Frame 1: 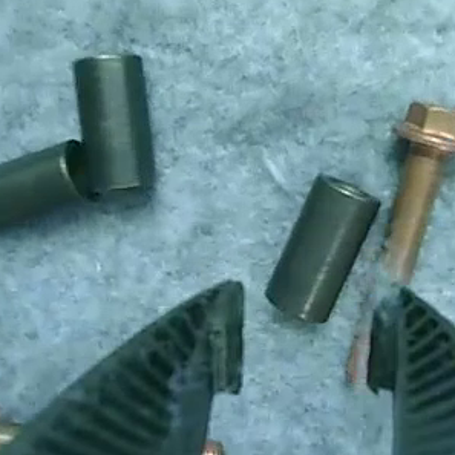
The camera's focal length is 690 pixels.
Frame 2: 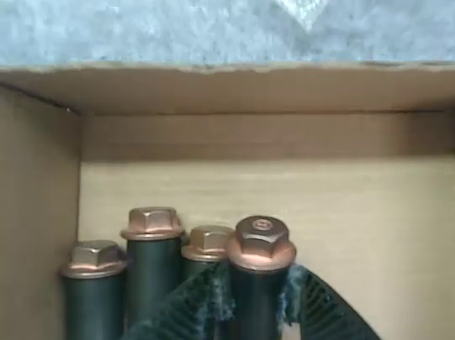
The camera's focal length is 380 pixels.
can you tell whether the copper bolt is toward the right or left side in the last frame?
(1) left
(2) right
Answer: (1) left
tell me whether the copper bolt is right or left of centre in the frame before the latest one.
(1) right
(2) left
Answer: (1) right
